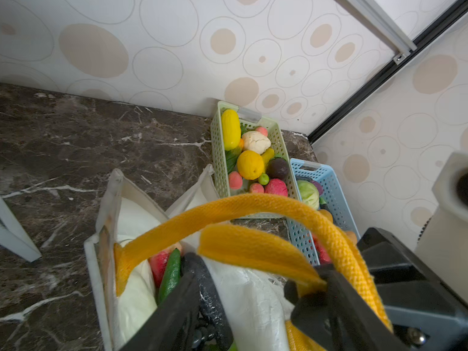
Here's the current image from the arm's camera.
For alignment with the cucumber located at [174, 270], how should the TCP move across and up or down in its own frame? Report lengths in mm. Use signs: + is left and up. 132, -183
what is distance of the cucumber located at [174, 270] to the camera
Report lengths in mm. 313
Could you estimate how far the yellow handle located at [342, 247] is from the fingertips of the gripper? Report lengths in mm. 41
